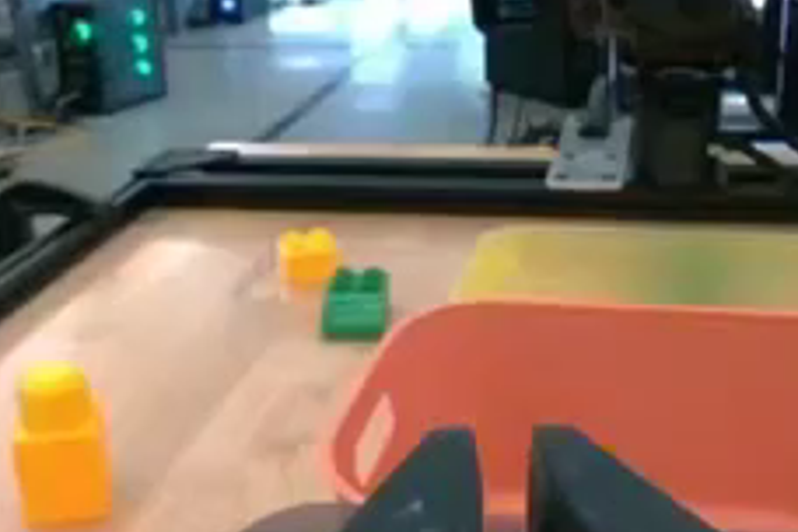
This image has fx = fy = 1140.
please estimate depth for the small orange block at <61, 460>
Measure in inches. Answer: I'd say 16.7 inches.
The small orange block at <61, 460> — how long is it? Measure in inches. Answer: I'd say 2.4 inches.
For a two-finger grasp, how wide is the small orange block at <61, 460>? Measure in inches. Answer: I'd put it at 1.3 inches.
